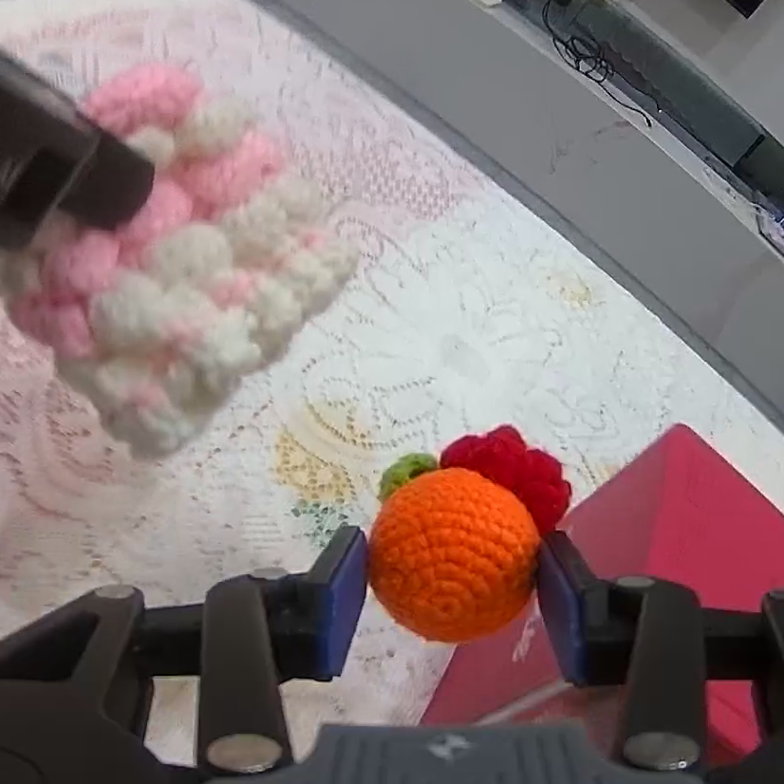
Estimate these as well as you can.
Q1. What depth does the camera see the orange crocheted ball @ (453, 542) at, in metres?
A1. Around 0.126m.

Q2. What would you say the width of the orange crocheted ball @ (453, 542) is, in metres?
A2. Around 0.032m.

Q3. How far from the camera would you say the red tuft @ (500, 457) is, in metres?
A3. Around 0.141m.

